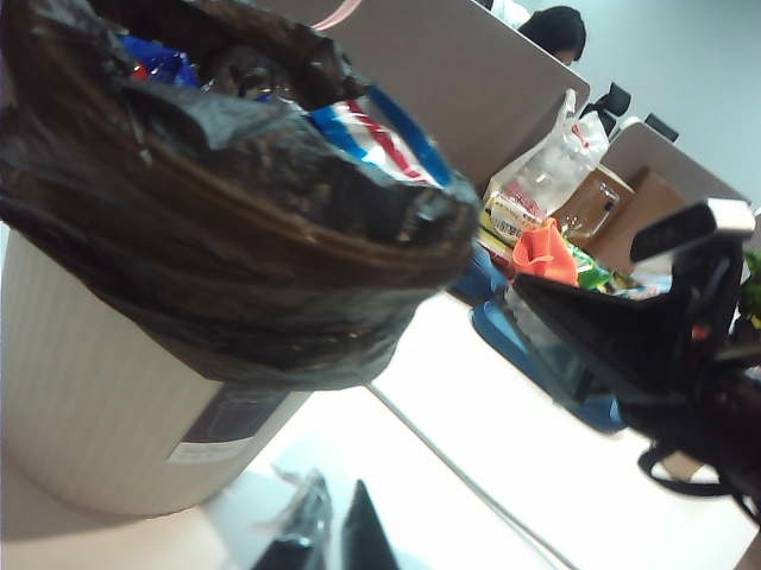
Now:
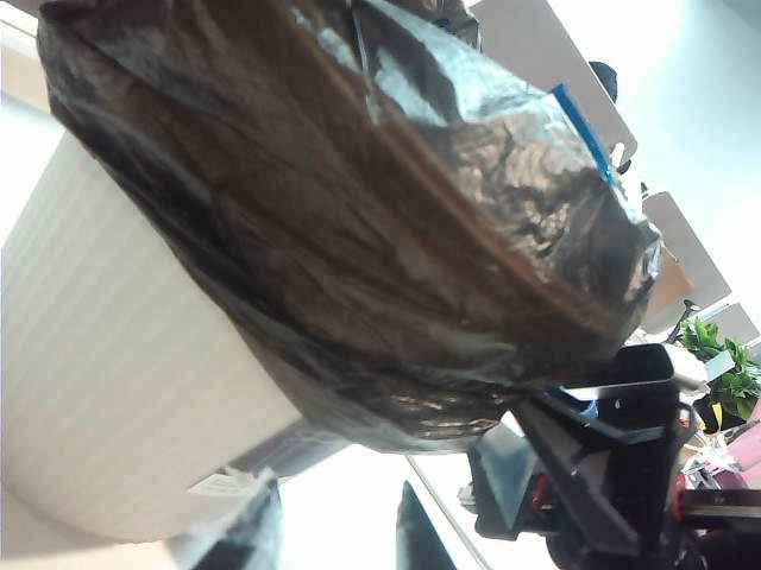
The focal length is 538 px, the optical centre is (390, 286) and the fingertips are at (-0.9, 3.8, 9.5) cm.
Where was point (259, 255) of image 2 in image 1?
[131, 269]
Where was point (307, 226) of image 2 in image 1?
[152, 241]
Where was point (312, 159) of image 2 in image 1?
[128, 197]
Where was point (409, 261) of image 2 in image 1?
[215, 249]
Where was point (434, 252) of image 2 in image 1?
[227, 239]
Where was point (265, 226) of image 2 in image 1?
[125, 247]
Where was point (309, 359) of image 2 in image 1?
[186, 333]
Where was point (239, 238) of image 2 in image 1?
[115, 260]
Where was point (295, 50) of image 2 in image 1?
[93, 133]
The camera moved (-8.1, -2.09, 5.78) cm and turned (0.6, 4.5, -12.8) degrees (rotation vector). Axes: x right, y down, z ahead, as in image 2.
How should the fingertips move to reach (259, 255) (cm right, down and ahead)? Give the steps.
Match in image 1: (131, 269)
Lens distortion: small
With the camera's turn undone = (131, 269) rotated by (-0.6, -4.5, 12.8) degrees = (88, 210)
Parallax in x = 88 - 259 = -171 px
Pixels from centre = 88 - 390 = -302 px
Depth = (focal length * move right - pixels from centre * move ahead) / parallax = (538 * (-8.1) - (-302) * 5.78) / (-171) = (-4357.8 - (-1745.56)) / (-171) = -2612.24 / (-171) = 15.3 cm
Right of the camera = (x - centre x) * depth / focal length = (259 - 390) * 15.3 / 538 = -3.7 cm
Down from the camera = (y - centre y) * depth / focal length = (255 - 286) * 15.3 / 538 = -0.9 cm
Offset = (right, down, depth) - fingertips = (-3.7, -0.9, 15.3) - (-0.9, 3.8, 9.5) = (-2.8, -4.7, 5.8) cm
Is that point where the fingertips would close? no
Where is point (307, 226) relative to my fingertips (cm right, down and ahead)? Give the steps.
Match in image 1: (152, 241)
Lens distortion: small
With the camera's turn undone = (152, 241) rotated by (-0.6, -4.5, 12.8) degrees = (116, 187)
Parallax in x = 116 - 307 = -191 px
Pixels from centre = 116 - 390 = -274 px
Depth = (focal length * move right - pixels from centre * move ahead) / parallax = (538 * (-8.1) - (-274) * 5.78) / (-191) = (-4357.8 - (-1583.72)) / (-191) = -2774.08 / (-191) = 14.5 cm
Right of the camera = (x - centre x) * depth / focal length = (307 - 390) * 14.5 / 538 = -2.2 cm
Down from the camera = (y - centre y) * depth / focal length = (226 - 286) * 14.5 / 538 = -1.6 cm
Offset = (right, down, depth) - fingertips = (-2.2, -1.6, 14.5) - (-0.9, 3.8, 9.5) = (-1.3, -5.4, 5.0) cm
Is that point where the fingertips would close? no
